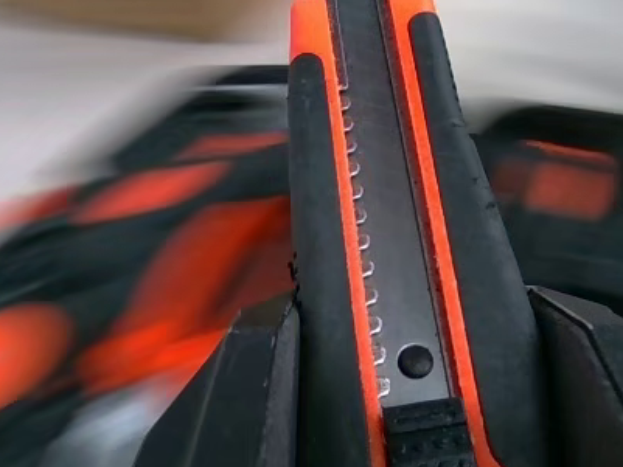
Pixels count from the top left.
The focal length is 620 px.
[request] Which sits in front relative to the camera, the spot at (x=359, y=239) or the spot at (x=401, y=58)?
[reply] The spot at (x=359, y=239)
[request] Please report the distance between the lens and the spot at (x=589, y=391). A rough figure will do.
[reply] About 7 centimeters
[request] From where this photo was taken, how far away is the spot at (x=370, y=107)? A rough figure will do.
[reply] About 12 centimeters
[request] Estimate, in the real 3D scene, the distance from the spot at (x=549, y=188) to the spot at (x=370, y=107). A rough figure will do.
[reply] About 15 centimeters
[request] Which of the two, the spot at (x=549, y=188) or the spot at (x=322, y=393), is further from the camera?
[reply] The spot at (x=549, y=188)
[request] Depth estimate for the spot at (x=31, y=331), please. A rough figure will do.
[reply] About 21 centimeters
